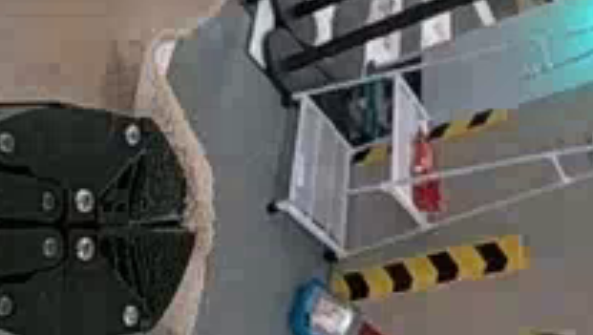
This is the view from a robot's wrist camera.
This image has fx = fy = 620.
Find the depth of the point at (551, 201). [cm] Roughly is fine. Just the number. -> 209
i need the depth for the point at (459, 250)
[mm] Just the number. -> 2209
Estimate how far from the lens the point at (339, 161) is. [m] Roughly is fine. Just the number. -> 2.69
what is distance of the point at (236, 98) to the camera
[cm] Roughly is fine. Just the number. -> 237
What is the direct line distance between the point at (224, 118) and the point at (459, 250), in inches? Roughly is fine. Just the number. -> 38
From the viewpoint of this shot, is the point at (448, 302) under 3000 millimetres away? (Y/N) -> Y.
